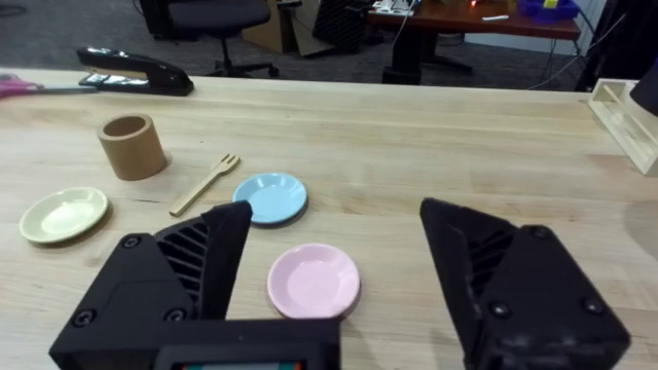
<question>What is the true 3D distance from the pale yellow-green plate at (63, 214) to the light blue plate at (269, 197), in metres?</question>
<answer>0.215 m</answer>
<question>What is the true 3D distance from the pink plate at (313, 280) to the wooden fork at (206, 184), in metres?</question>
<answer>0.183 m</answer>
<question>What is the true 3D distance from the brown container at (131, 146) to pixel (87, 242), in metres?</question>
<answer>0.110 m</answer>
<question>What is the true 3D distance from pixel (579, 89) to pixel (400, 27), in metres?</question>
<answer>1.598 m</answer>
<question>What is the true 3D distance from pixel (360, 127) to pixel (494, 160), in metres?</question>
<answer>0.180 m</answer>
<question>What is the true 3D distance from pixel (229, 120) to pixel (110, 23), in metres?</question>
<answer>3.774 m</answer>
